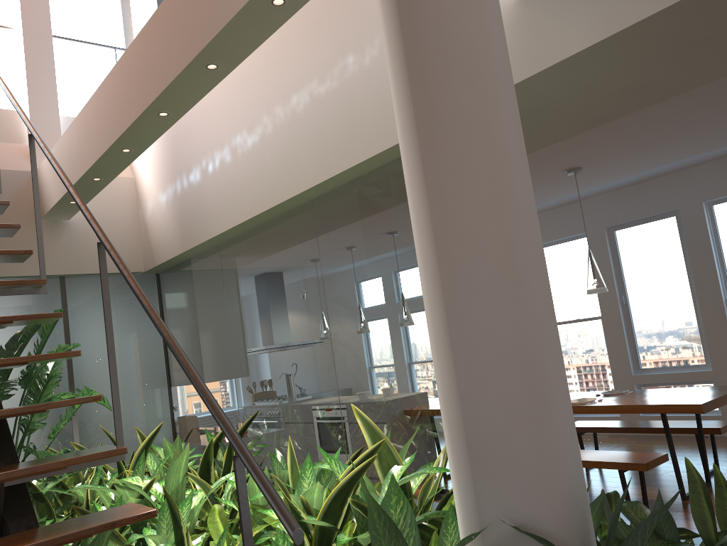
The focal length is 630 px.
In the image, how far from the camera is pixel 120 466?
11.2 ft

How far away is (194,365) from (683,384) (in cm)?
500

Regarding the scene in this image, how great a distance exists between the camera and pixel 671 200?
21.6 feet

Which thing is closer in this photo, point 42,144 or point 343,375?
point 42,144

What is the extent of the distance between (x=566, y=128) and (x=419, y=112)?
165 cm

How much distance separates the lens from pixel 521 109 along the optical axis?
2.65 meters

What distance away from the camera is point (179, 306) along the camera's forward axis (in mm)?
5130

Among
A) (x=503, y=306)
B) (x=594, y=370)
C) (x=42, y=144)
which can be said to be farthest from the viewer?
(x=594, y=370)

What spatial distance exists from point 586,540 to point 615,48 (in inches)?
62.9

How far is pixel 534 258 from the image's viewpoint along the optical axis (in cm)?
155

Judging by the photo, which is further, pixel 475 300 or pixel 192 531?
pixel 192 531

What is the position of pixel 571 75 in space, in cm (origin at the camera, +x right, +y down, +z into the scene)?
(78, -74, 235)

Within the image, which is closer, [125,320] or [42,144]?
[42,144]

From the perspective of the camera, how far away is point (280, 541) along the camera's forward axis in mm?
2003

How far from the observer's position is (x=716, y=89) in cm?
356

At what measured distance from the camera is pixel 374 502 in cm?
155

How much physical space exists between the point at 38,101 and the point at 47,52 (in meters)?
0.45

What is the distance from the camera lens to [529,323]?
1498 millimetres

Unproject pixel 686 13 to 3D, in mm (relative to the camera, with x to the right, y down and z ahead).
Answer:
(1015, -815, 1977)

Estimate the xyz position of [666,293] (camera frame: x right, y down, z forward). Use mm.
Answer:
(3242, 217, 6742)

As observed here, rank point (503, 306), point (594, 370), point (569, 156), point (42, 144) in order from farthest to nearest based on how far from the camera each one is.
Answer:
1. point (594, 370)
2. point (569, 156)
3. point (42, 144)
4. point (503, 306)

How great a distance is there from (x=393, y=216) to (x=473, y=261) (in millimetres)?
1626

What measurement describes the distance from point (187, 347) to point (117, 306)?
711 millimetres
